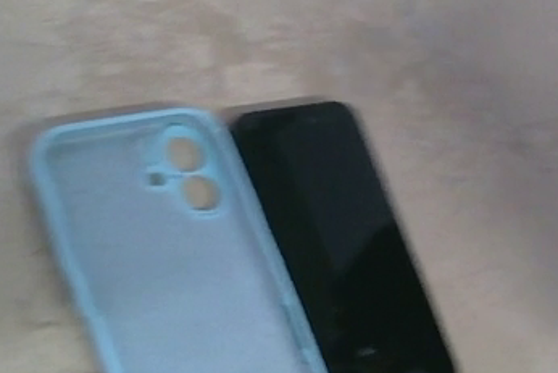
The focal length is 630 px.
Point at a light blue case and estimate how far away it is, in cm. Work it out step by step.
Location: (184, 296)
Endpoints: (96, 345), (283, 271)
Apparent size = √((283 - 96)² + (345 - 271)²) = 201 px
Actual size ≈ 7.8 cm
Depth = focal length × actual size / apparent size = 630 × 7.8 / 201 = 24.4 cm
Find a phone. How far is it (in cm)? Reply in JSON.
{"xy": [316, 183], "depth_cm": 27.9}
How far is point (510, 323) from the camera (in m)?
0.328
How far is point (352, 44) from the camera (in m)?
0.332
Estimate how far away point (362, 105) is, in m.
0.321
